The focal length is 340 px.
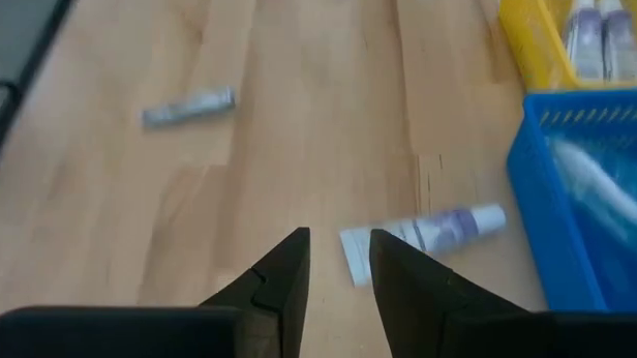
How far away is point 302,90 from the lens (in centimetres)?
28.1

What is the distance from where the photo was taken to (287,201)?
0.24 meters

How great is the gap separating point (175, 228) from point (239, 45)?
0.18 meters

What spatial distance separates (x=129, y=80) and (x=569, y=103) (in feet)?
1.10

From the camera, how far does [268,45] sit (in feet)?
1.00

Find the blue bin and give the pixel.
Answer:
[576,203]

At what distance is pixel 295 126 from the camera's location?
0.27 meters

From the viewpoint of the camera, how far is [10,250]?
0.23m

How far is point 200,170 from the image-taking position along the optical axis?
9.98 inches

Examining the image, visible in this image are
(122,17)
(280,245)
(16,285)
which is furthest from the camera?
(122,17)

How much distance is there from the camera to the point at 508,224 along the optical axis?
8.84 inches

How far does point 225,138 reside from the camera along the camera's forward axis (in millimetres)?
265

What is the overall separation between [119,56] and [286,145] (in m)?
0.19

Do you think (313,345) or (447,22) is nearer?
(313,345)

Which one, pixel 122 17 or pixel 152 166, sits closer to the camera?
pixel 152 166

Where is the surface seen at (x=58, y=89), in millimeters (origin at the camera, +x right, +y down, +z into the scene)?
(-234, -80, 297)

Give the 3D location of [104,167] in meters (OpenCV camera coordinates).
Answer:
(-0.167, -0.009, 0.259)

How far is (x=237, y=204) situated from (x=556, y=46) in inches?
9.34

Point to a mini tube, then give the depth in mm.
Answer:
(421, 233), 207 mm
